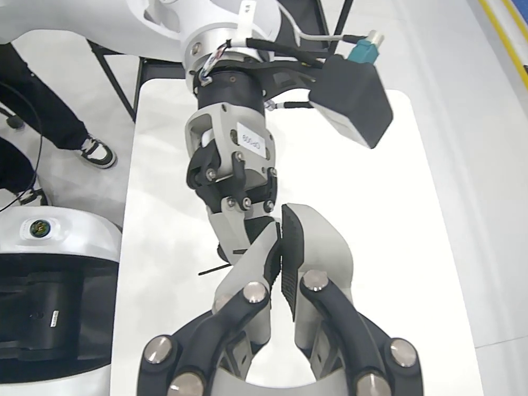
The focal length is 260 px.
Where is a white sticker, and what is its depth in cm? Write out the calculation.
Position in the image: (246, 11)
Opposite edges: (243, 37), (248, 0)
Size in pixels = √((248 - 243)² + (37 - 0)²) = 37 px
Physical size ≈ 2.7 cm
Depth = focal length · physical size / size in pixels = 260 · 2.7 / 37 = 19.0 cm
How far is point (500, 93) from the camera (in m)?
1.38
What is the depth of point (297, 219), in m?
0.10
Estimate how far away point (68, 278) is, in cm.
56.1
